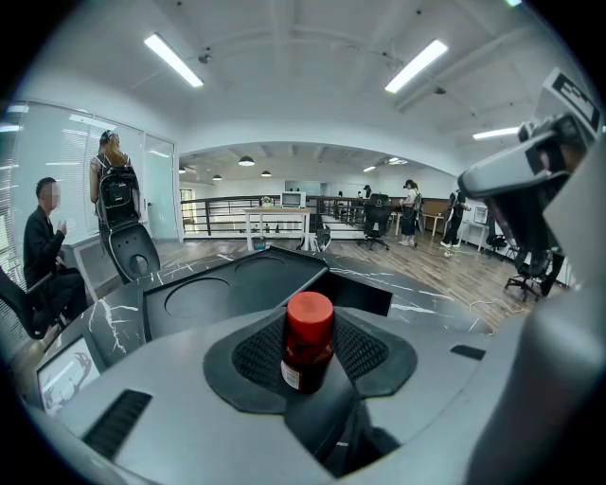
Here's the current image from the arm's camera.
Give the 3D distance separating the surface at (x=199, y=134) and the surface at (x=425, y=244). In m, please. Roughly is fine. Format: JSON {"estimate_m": 6.19}
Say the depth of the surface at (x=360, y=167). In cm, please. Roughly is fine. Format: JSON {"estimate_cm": 466}
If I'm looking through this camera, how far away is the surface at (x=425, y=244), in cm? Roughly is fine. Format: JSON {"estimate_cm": 317}
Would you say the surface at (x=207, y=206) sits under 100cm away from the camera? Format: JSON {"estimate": false}
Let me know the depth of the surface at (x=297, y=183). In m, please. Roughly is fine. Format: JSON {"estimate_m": 4.84}
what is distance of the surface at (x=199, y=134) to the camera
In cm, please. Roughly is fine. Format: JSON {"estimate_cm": 233}
